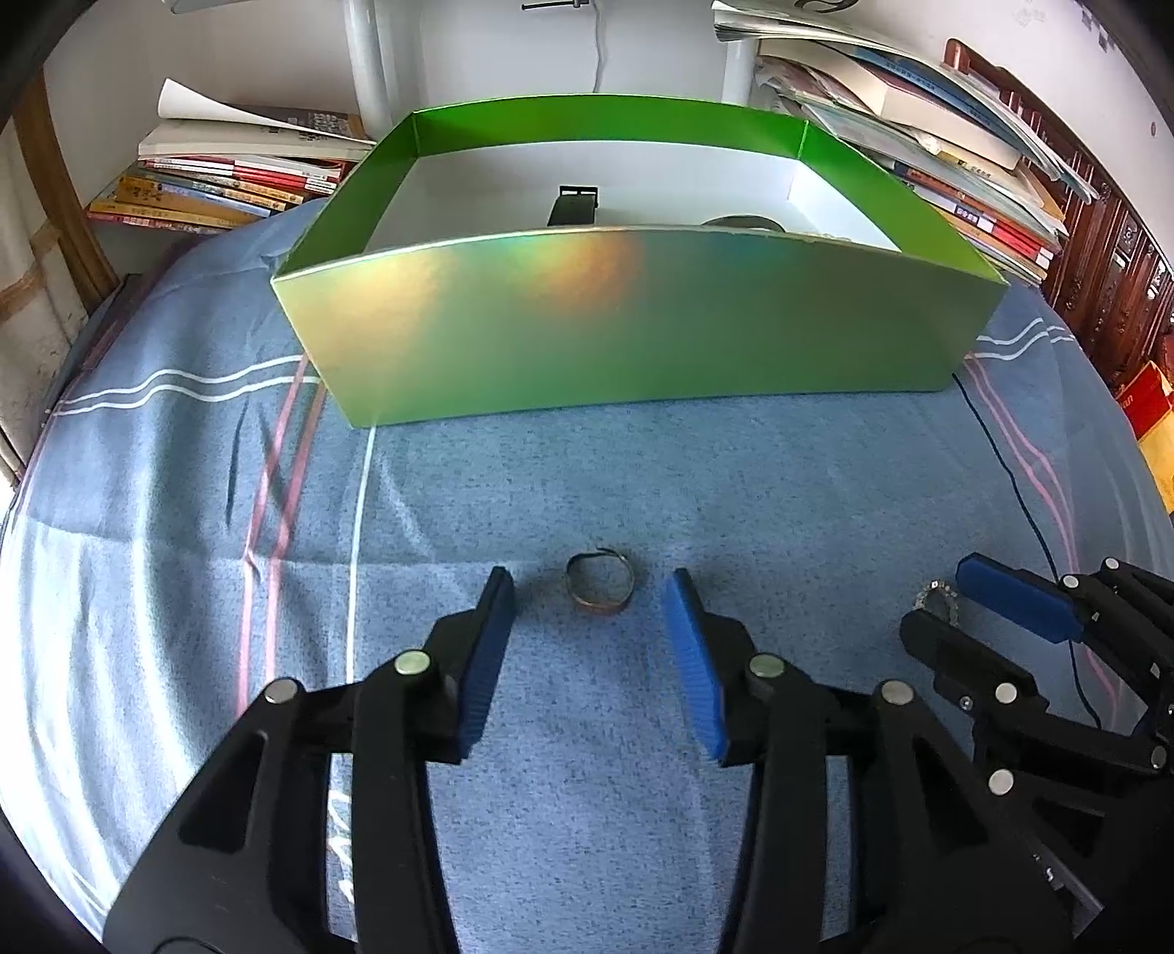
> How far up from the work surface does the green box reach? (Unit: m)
0.072 m
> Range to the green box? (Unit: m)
0.125 m
